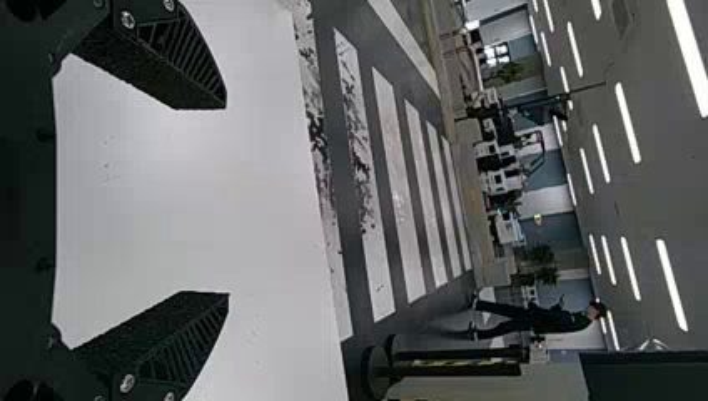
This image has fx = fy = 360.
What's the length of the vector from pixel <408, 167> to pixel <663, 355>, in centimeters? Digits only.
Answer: 289.5
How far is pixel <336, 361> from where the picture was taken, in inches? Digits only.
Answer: 25.5
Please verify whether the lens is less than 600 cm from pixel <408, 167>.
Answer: yes
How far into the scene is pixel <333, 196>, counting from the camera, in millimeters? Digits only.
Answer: 2325
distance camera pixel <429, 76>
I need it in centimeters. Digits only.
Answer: 614.3
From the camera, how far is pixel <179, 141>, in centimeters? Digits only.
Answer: 44.0
